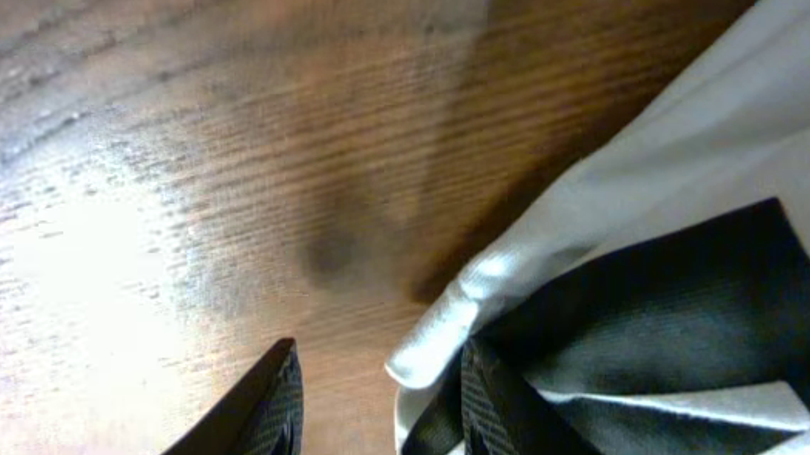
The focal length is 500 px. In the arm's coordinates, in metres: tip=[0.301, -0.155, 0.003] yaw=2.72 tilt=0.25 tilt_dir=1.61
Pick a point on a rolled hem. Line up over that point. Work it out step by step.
Rolled hem: at (429, 343)
Where the gripper would land: (374, 302)
Gap right in the picture ≈ 0.009 m
Gap up in the picture ≈ 0.004 m
Picture right, in the arm's axes = (cos(yaw), sin(yaw)) = (cos(2.72), sin(2.72)) = (-0.912, 0.409)
Picture up, in the arm's axes = (-sin(yaw), cos(yaw)) = (-0.409, -0.912)
Move = gap right × picture right + gap up × picture up = 0.009 × (-0.912, 0.409) + 0.004 × (-0.409, -0.912) = (-0.010, 0.000) m
Goal = tip + move = (0.301, -0.155) + (-0.010, 0.000) = (0.291, -0.155) m
Distance to move = √((-0.010)² + 0.000²) = 0.010 m
Lined up already (within 0.02 m)? 0.010 < 0.02, so yes
